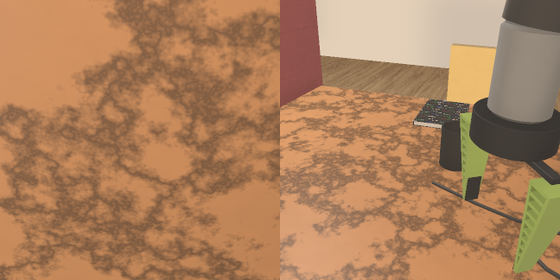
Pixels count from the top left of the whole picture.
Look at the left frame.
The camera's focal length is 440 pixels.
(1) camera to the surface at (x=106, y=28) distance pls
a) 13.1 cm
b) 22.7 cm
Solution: b
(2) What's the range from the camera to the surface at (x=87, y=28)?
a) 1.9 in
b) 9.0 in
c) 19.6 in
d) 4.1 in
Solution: b
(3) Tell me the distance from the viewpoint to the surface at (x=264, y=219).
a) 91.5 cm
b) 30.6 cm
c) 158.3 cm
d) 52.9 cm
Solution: b
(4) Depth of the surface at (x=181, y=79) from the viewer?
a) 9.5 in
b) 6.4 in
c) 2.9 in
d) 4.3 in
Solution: a
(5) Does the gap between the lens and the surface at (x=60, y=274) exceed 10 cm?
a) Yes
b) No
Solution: a
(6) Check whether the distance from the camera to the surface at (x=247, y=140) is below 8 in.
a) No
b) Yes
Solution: a
